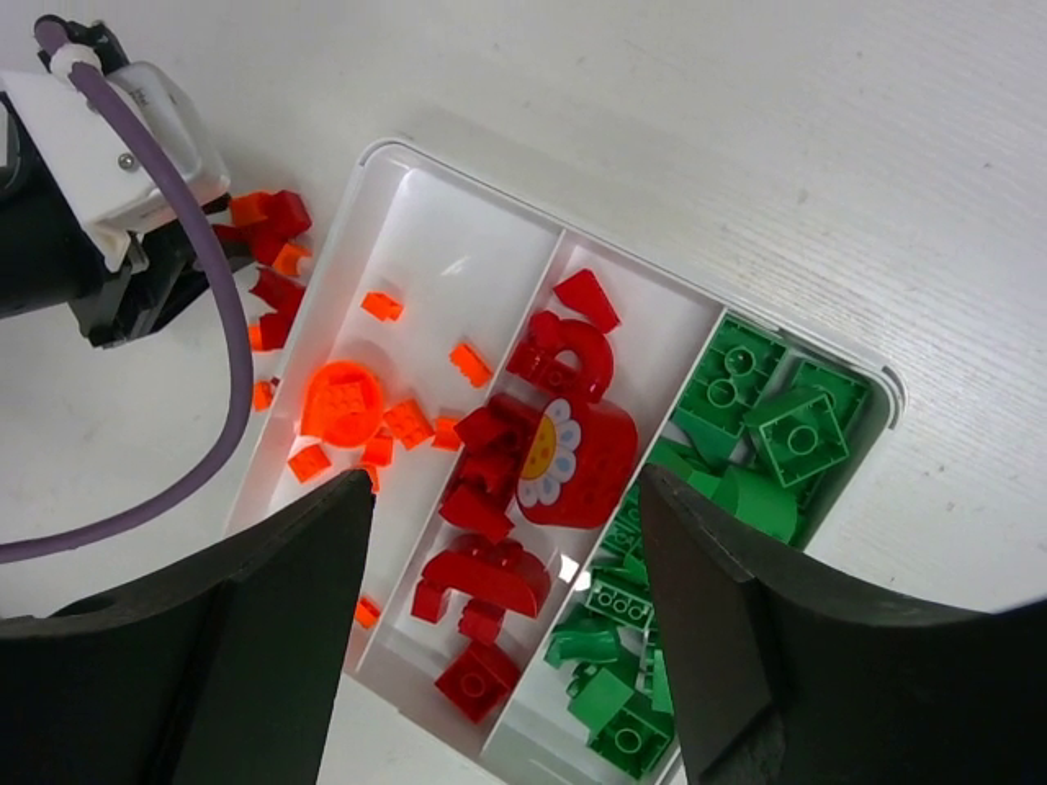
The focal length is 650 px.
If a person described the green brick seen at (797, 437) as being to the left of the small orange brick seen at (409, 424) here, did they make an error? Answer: yes
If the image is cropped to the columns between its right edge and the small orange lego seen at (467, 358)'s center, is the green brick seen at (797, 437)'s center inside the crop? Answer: yes
